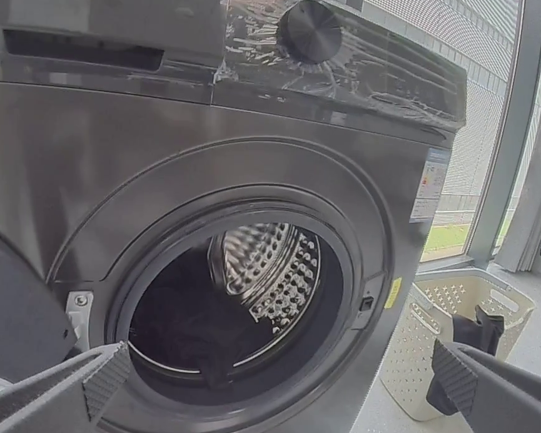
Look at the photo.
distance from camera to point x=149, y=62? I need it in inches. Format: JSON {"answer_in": 8.7}
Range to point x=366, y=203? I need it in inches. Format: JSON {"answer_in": 15.6}
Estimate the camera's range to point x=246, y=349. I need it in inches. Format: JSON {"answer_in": 21.0}
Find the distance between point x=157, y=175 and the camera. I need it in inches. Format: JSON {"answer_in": 10.5}
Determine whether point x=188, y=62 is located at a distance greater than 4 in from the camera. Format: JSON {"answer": true}
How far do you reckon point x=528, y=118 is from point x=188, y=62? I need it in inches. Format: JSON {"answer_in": 83.4}
